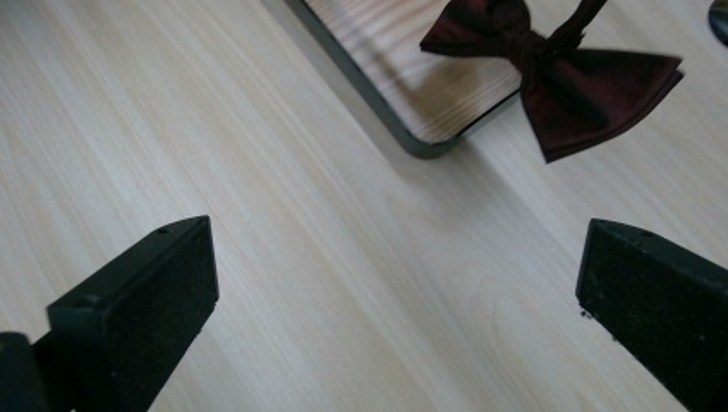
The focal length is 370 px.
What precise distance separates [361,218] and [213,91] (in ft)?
0.44

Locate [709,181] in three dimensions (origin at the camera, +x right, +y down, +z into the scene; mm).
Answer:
(221, -16, 236)

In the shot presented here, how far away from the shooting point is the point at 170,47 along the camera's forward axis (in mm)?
262

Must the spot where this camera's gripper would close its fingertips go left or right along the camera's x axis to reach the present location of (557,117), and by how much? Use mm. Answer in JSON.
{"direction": "right", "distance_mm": 70}

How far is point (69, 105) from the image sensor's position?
254 millimetres

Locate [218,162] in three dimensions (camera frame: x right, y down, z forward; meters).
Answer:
(-0.095, -0.028, 0.245)

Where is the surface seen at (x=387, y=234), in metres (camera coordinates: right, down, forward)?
(0.015, 0.018, 0.233)

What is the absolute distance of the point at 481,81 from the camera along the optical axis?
24.5cm

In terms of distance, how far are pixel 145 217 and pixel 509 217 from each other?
0.23 meters

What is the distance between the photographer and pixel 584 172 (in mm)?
239

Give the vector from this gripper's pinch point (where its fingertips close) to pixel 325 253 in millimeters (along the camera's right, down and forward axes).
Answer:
(-32, 23, 119)

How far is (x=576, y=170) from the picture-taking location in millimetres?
239

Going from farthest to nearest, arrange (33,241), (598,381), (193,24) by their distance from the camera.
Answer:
(193,24), (33,241), (598,381)

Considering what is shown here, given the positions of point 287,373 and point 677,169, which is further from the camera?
point 677,169

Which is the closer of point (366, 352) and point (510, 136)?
point (366, 352)

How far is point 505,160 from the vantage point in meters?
0.24

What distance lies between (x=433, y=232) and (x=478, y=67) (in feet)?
0.37

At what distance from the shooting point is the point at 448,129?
24.0 cm

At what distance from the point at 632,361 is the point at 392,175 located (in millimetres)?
179

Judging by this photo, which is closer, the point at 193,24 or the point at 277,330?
the point at 277,330

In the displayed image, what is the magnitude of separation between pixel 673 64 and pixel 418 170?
135mm

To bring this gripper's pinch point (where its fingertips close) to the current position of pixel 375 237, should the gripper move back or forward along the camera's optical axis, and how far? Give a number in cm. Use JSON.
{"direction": "forward", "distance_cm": 12.0}

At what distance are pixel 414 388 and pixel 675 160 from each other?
0.22 m

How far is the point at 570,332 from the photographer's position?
22.0 cm

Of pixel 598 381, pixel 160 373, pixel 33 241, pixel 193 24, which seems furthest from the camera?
pixel 193 24

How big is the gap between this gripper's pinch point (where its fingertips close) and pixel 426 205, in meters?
0.13

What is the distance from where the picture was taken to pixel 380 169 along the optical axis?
0.792 feet
